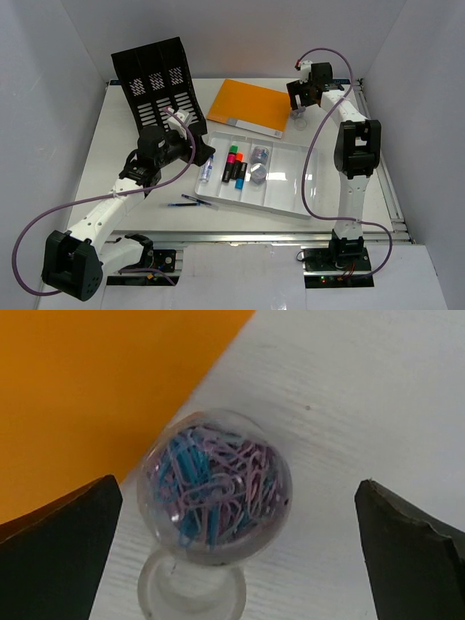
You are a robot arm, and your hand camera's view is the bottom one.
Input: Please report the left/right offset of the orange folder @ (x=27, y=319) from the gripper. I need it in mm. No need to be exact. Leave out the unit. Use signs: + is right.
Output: -96
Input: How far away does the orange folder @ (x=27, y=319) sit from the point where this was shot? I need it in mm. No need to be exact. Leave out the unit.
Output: 198
